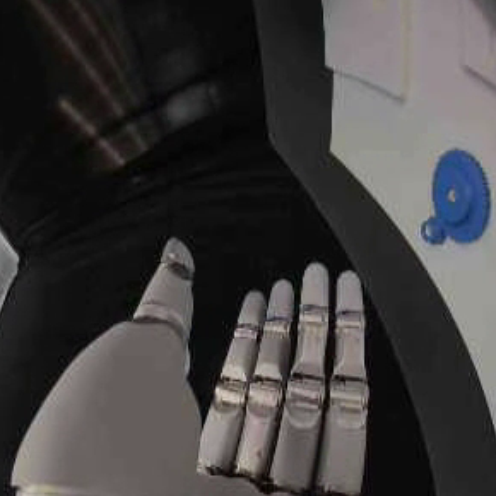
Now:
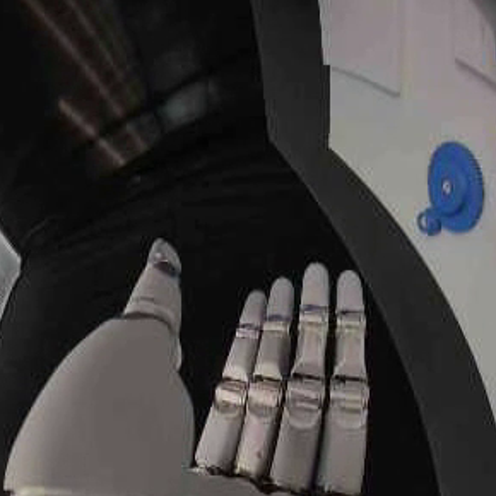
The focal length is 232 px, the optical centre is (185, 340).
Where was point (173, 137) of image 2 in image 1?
[173, 138]
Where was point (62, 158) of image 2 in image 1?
[62, 157]
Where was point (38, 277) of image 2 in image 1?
[36, 276]
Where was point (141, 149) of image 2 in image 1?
[141, 149]
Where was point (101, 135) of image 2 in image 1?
[101, 135]
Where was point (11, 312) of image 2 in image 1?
[9, 310]
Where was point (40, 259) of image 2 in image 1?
[38, 257]
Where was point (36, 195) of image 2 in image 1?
[35, 194]
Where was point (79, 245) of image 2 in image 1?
[78, 244]
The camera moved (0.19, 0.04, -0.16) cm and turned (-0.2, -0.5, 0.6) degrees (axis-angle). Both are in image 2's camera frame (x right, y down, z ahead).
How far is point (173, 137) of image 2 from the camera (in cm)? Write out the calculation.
Same point in image 1: (173, 138)
Lens distortion: too large to triangulate
Depth ≈ 114.8 cm
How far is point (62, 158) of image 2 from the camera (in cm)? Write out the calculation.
Same point in image 1: (62, 157)
Lens distortion: too large to triangulate
Depth ≈ 117.7 cm
